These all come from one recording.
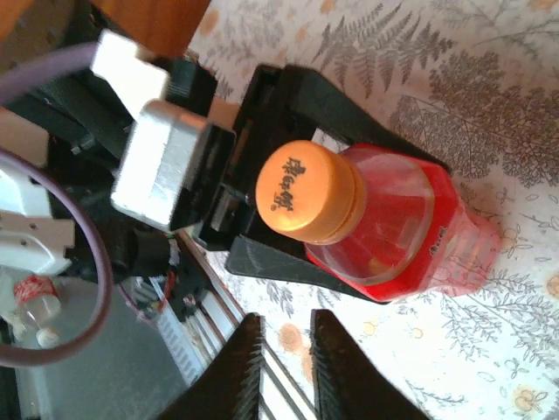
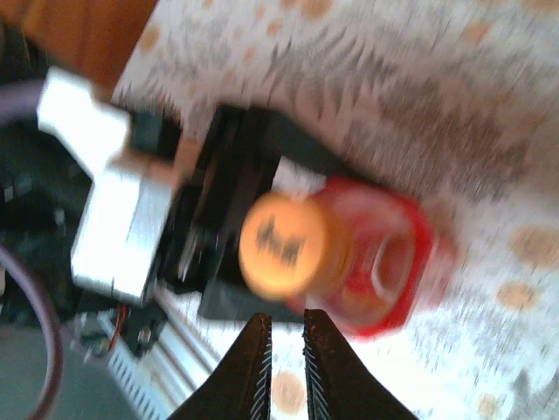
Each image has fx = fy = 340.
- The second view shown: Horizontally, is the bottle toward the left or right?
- right
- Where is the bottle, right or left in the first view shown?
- right
